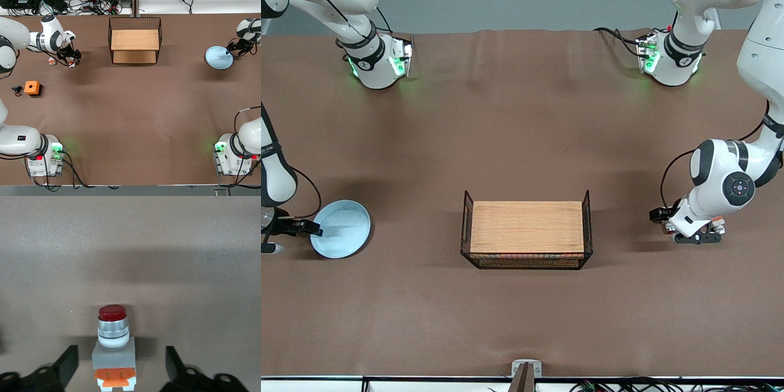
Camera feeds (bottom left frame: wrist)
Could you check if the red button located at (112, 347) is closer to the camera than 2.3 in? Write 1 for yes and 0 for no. 0
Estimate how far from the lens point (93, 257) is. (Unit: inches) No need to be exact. 5 in.
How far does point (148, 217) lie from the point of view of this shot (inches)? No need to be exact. 5 in.
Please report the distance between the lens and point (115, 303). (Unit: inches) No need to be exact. 6 in.
